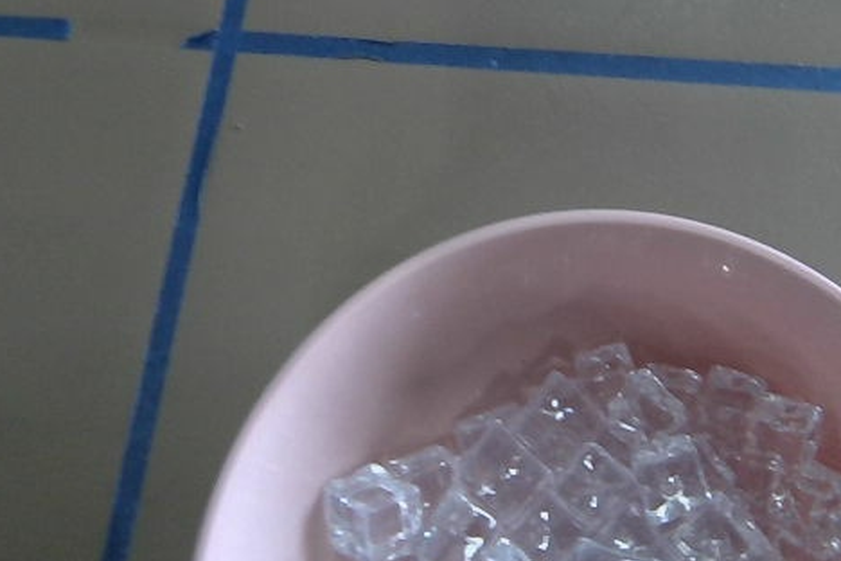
Input: Is the width of the ice at (371, 506) above 0.73 inches? Reply YES or NO.
Output: YES
